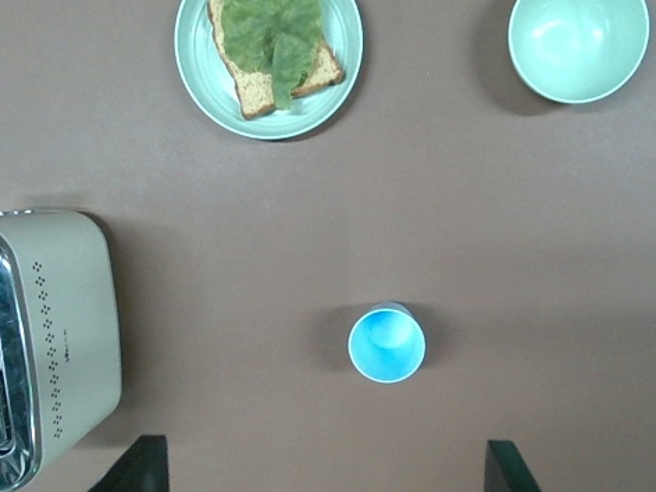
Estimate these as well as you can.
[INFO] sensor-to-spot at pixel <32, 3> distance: 61.8 centimetres.
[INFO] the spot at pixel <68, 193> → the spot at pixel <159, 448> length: 56.4 centimetres.
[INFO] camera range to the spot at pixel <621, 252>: 58.1 centimetres.
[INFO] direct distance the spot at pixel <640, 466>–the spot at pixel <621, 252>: 26.0 centimetres.
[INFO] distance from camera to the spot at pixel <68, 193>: 63.9 centimetres.
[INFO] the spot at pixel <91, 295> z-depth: 57.8 centimetres.
